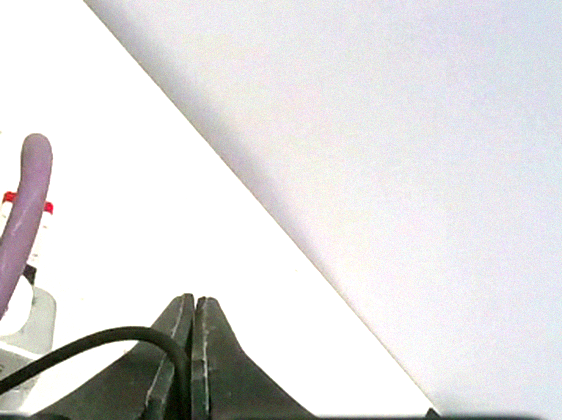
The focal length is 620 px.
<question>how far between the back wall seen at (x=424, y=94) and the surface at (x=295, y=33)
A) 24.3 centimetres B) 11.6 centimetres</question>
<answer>B) 11.6 centimetres</answer>
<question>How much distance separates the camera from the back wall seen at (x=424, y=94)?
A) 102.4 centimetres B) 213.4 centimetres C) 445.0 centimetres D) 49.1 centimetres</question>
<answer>D) 49.1 centimetres</answer>
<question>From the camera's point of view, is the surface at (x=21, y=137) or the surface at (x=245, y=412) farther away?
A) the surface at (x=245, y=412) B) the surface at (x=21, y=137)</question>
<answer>B) the surface at (x=21, y=137)</answer>
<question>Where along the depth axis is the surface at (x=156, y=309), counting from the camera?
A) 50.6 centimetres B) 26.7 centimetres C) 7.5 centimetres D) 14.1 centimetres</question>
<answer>A) 50.6 centimetres</answer>
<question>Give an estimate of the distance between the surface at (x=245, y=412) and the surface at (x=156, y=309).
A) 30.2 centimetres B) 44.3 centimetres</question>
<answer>B) 44.3 centimetres</answer>
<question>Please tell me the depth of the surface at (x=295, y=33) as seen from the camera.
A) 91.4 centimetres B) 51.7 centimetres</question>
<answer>B) 51.7 centimetres</answer>
